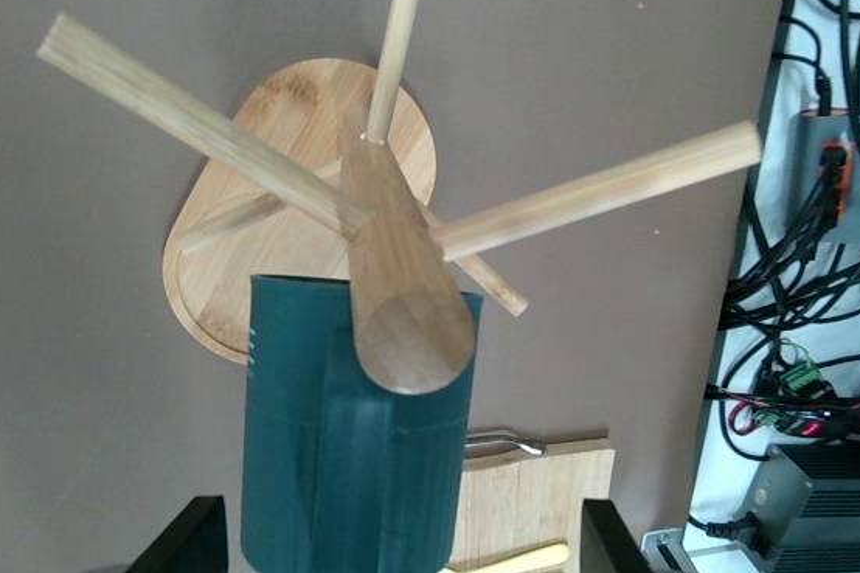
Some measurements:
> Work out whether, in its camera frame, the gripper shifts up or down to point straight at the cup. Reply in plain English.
It has to go up to point at the cup.
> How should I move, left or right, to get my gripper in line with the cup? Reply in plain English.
I'd say left.
